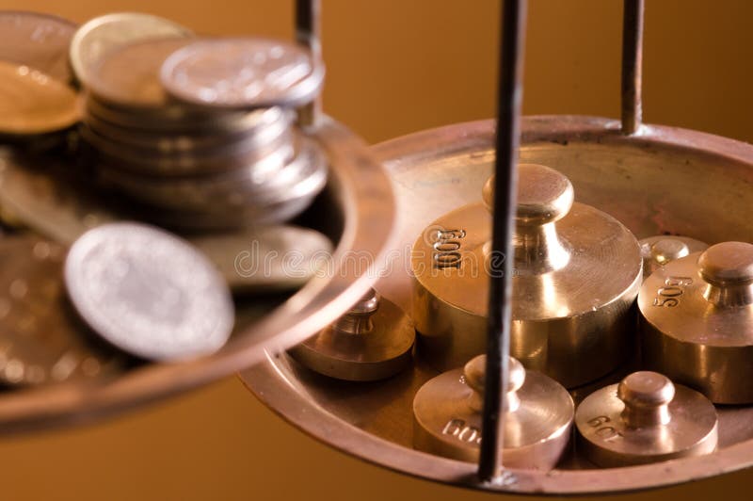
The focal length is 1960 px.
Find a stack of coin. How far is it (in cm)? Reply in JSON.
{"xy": [201, 131], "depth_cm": 19.4}
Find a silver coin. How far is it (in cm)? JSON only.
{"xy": [232, 183], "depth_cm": 19.6}
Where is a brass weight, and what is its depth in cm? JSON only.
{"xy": [545, 282], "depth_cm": 26.0}
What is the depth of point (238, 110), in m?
0.190
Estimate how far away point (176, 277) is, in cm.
19.0
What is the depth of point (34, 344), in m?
0.183
